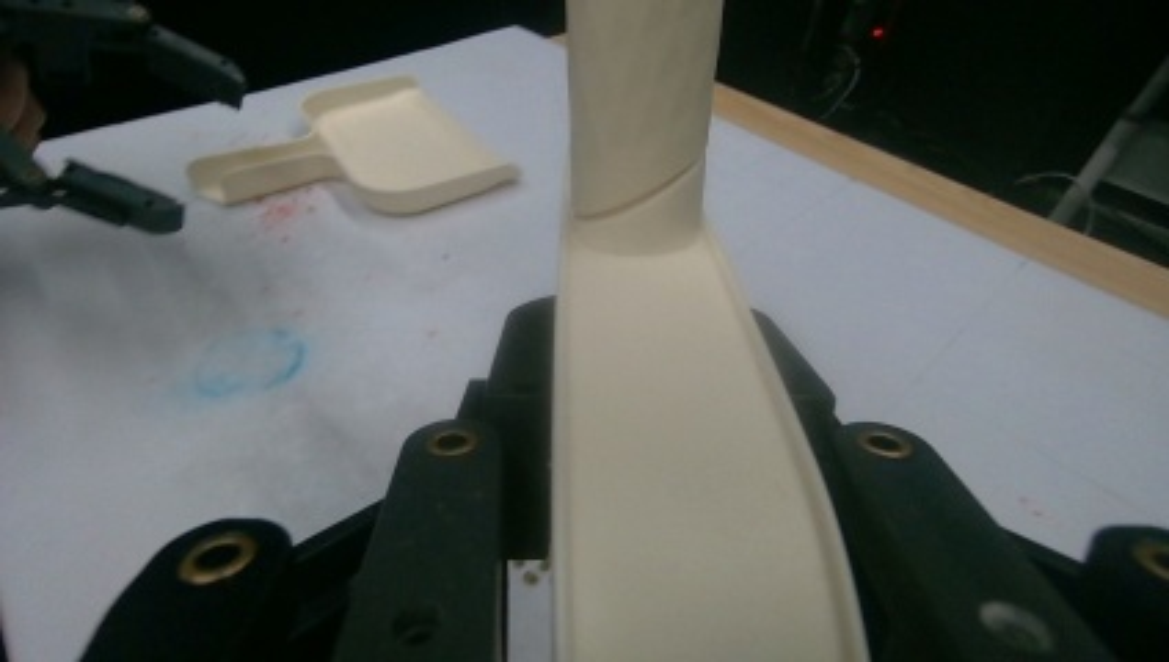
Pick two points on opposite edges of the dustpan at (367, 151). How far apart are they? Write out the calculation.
Physical size ~ 18.5 cm
Edges: (193, 184), (469, 132)
Size in pixels = sqrt((469 - 193)**2 + (184 - 132)**2) = 281 px
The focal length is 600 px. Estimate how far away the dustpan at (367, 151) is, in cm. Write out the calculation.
Distance from the camera = focal length * physical size / size in pixels = 600 * 18.5 / 281 = 39.5 cm
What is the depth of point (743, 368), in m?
0.082
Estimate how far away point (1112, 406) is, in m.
0.284
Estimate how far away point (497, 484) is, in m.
0.065
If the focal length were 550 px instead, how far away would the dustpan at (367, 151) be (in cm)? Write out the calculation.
Distance from the camera = focal length * physical size / size in pixels = 550 * 18.5 / 281 = 36.2 cm
